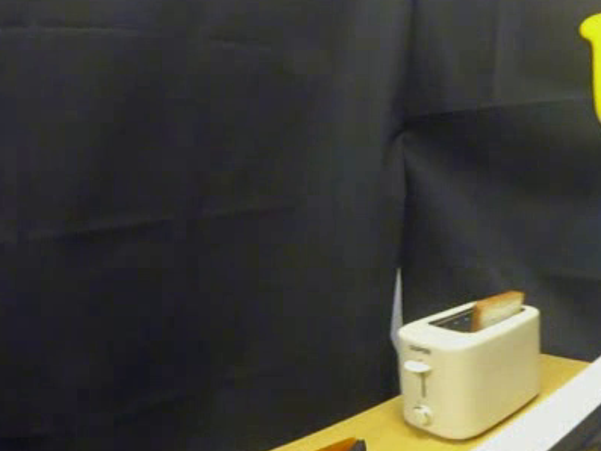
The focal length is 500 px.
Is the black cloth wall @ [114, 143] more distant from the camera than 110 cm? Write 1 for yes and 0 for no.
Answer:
0
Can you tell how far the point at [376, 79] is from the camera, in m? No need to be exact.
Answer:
1.05 m
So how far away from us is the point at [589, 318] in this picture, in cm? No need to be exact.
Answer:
77 cm
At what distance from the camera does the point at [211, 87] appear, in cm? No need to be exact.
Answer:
88 cm
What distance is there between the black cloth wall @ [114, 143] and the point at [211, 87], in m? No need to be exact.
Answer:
0.21 m
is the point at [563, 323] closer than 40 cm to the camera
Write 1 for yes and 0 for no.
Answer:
0
